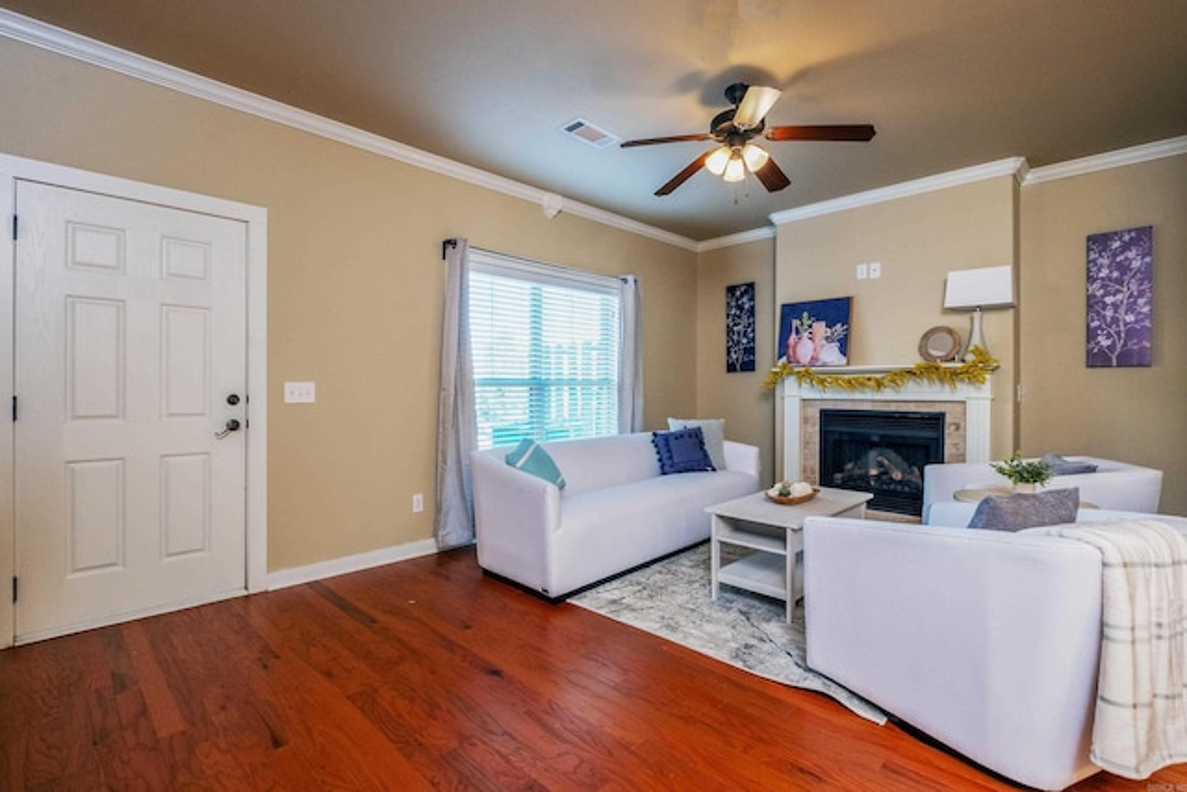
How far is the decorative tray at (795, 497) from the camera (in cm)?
298.8
